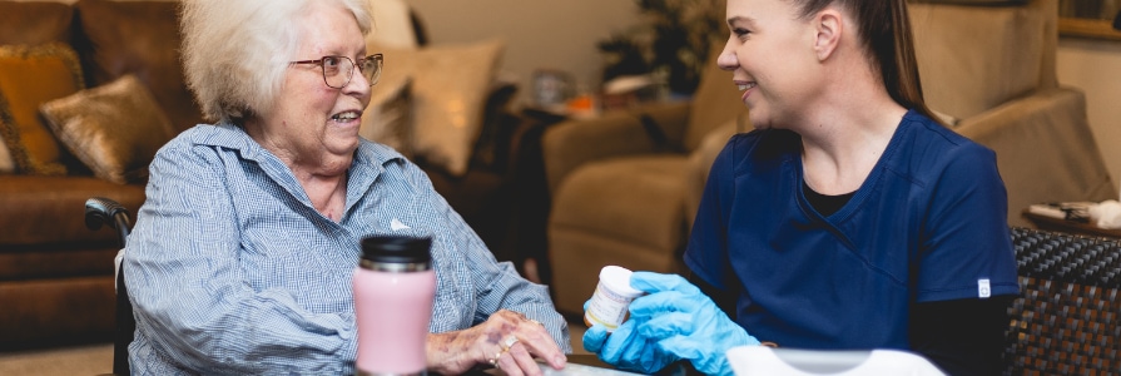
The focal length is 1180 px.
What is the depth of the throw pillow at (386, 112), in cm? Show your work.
Edges: (408, 77), (409, 157)
Actual size ≈ 25.0 cm
Apparent size = √((409 − 408)² + (157 − 77)²) = 80 px
Depth = focal length × actual size ÷ apparent size = 1180 × 25.0 ÷ 80 = 368.8 cm
